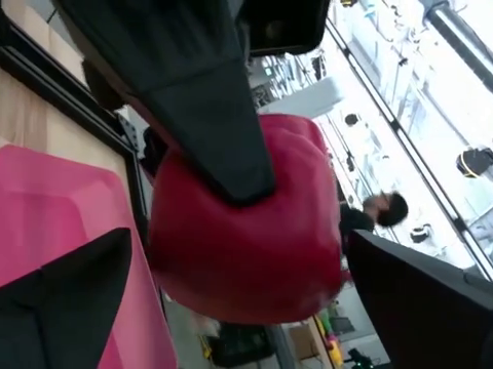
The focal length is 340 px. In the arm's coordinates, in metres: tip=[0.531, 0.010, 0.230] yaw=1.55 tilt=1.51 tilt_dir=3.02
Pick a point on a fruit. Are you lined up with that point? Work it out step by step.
Fruit: at (251, 226)
Going straight down, the gripper lands: left of the picture
Error right in the picture: about -0.021 m (as if seen from straight overhead; perspective puts the point's pixel right of the landing spot)
Error up in the picture: about -0.023 m
Picture right, in the arm's axes = (cos(yaw), sin(yaw)) = (cos(1.55), sin(1.55)) = (0.021, 1.000)
Picture up, in the arm's axes = (-sin(yaw), cos(yaw)) = (-1.000, 0.021)
Move = error right * picture right + error up * picture up = -0.021 * (0.021, 1.000) + (-0.023) * (-1.000, 0.021) = (0.023, -0.021) m
Goal = tip + move = (0.531, 0.010) + (0.023, -0.021) = (0.554, -0.011) m
Distance to move = sqrt(0.023^2 + (-0.021)^2) = 0.031 m
Lined up (within 0.02 m)? 0.031 >= 0.02, so no
